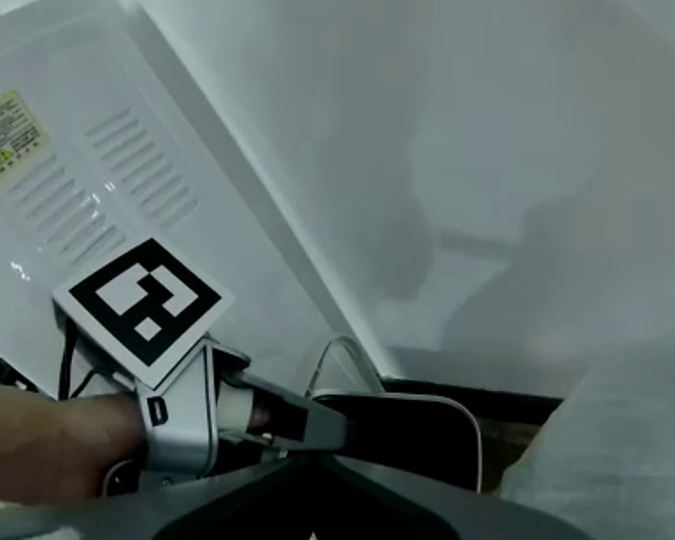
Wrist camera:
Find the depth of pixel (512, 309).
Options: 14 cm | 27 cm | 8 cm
27 cm
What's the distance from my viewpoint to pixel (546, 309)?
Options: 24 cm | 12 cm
24 cm
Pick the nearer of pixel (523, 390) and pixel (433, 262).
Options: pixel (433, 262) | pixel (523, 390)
pixel (433, 262)
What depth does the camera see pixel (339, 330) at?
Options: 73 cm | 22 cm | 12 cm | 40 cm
40 cm
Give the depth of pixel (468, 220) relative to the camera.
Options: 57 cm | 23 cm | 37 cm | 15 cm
23 cm
